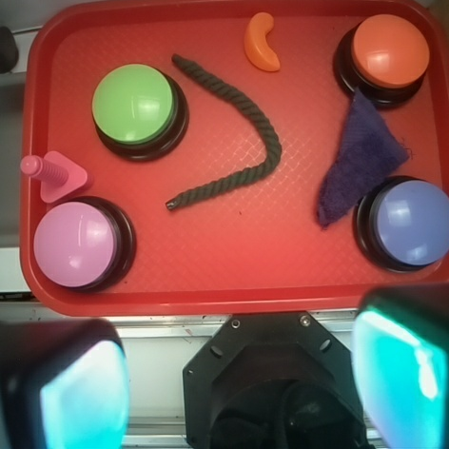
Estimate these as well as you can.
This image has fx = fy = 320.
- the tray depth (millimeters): 286
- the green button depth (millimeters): 256
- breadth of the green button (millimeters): 69
